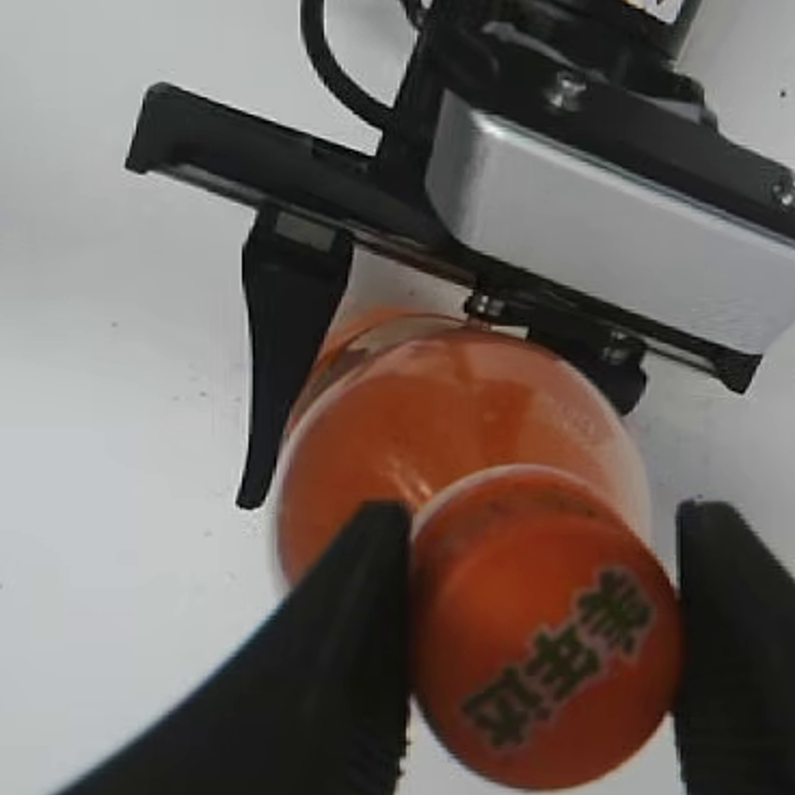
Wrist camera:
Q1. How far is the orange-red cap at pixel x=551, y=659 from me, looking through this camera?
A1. 103 mm

